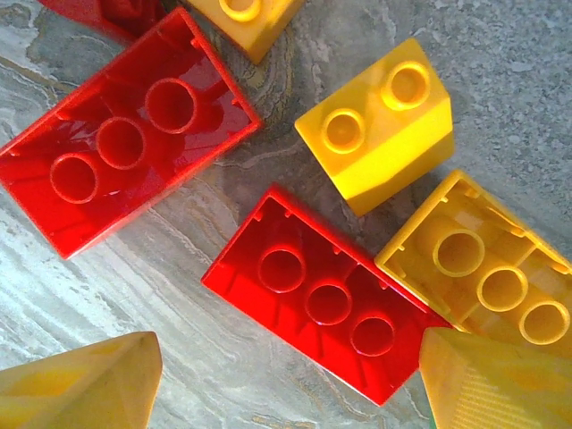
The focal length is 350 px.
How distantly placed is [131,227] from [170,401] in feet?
0.221

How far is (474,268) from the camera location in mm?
91

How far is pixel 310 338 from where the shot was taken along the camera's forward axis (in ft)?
0.338

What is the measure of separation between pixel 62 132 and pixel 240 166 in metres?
0.050

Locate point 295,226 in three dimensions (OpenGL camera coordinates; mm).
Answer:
(2, -3, -100)

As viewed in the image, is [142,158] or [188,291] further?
[188,291]

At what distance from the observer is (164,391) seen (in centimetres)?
12.8

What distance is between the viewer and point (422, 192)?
10.9 cm

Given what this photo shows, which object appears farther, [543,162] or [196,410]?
[196,410]

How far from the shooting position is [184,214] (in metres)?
0.113

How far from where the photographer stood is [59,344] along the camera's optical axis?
125mm

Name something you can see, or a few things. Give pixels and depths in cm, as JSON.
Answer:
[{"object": "upturned yellow brick", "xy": [474, 268], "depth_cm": 9.1}, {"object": "upturned red brick", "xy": [326, 304], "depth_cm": 9.7}]

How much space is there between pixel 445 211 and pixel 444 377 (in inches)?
1.64

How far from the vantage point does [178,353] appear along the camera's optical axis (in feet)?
0.408

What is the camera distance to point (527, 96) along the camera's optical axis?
102 millimetres

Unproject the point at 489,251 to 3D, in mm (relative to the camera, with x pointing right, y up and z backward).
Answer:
(55, -10, -94)

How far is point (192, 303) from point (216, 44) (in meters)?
0.083
